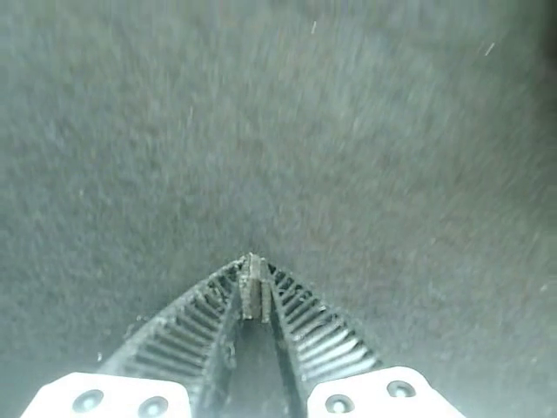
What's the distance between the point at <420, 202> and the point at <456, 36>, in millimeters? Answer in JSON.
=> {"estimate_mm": 68}
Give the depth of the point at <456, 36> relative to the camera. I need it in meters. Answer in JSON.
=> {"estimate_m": 0.156}
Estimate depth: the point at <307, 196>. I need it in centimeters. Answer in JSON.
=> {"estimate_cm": 14.1}
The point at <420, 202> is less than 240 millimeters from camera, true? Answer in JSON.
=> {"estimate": true}
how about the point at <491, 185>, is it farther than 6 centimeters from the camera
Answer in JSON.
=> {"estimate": true}
